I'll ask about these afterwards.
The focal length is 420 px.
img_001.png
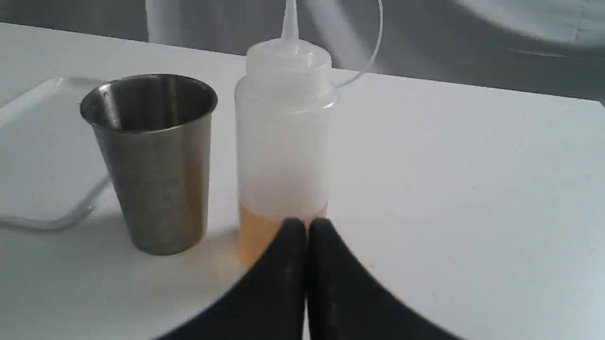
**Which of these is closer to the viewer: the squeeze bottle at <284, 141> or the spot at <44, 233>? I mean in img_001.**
The squeeze bottle at <284, 141>.

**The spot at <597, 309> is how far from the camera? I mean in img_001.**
About 33.2 cm.

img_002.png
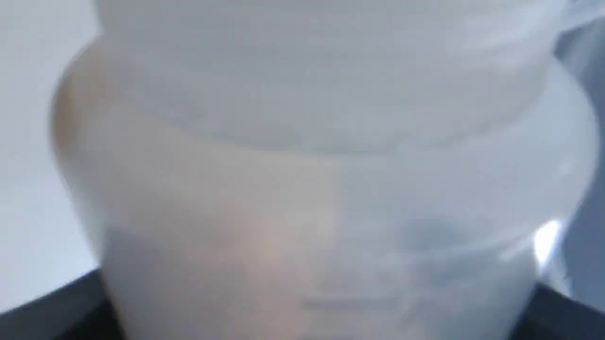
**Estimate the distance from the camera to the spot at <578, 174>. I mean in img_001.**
About 49.2 cm.

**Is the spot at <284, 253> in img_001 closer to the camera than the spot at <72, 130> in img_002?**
Yes.

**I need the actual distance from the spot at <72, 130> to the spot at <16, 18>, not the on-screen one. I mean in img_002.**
About 7.2 cm.

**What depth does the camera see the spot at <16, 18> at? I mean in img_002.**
About 23.9 cm.

